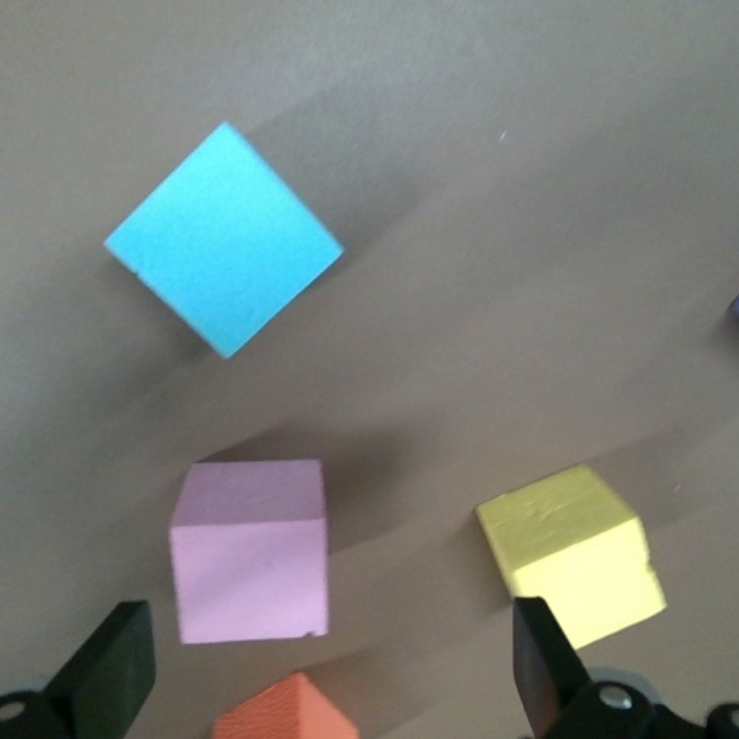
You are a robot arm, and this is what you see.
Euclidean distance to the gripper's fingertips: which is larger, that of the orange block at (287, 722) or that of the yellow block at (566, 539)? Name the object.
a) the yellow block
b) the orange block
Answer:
b
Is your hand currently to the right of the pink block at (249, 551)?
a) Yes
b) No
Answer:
a
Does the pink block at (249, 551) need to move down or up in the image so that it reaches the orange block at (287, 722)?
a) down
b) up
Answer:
a
